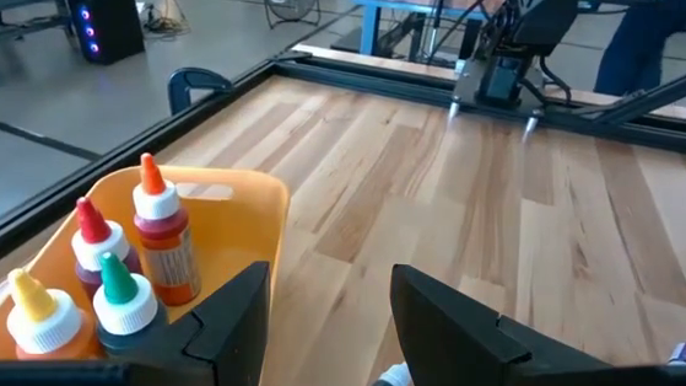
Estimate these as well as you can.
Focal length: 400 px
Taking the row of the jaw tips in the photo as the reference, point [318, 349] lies below it.
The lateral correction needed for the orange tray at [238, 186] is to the left.
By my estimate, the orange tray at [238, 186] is 12.4 in from the camera.
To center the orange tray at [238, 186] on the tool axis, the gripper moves 2.4 in left and 1.2 in down.
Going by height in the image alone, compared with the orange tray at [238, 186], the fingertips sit lower.
